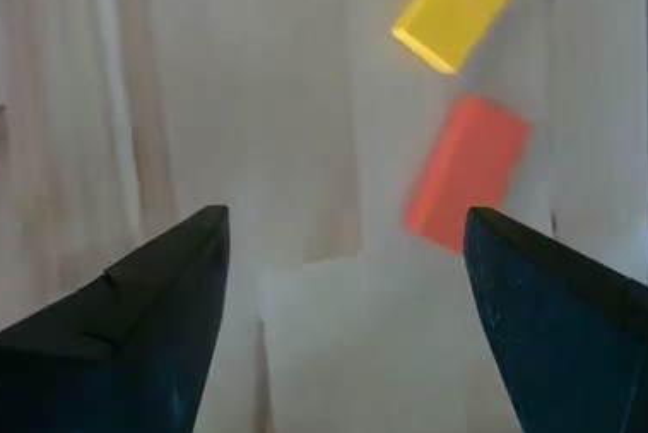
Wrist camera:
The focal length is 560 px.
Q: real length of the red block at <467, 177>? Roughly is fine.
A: roughly 6cm
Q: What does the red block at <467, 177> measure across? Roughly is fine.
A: roughly 3cm
